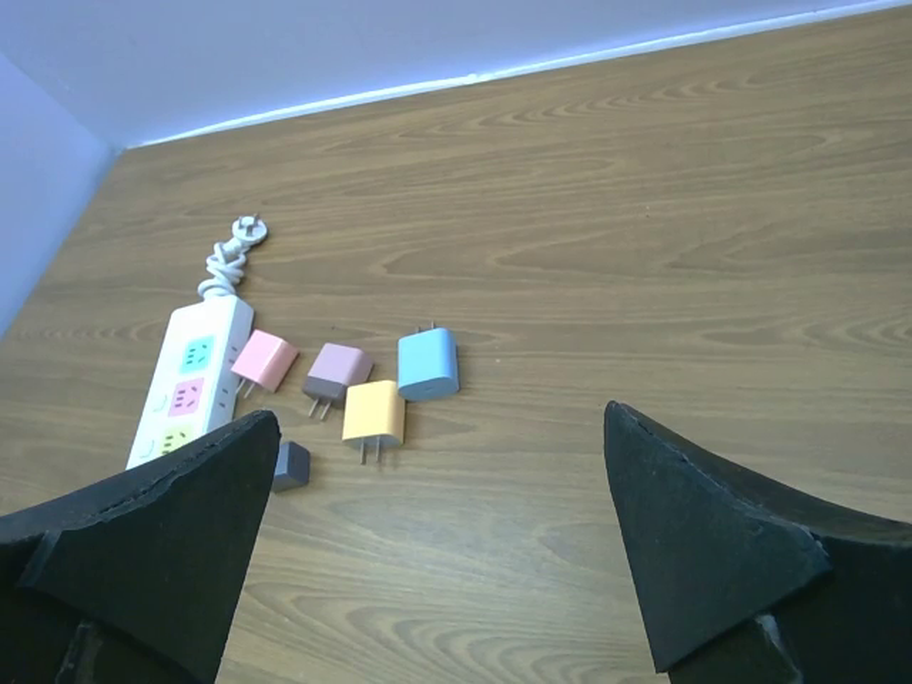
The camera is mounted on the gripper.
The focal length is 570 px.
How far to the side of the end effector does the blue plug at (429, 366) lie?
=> 1.4 centimeters left
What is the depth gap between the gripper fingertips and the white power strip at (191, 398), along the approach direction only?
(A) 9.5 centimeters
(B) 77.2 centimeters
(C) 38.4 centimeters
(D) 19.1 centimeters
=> (D)
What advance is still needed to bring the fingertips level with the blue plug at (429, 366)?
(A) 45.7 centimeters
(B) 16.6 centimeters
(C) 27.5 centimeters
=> (B)
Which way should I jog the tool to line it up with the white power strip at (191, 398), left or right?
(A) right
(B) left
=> (B)
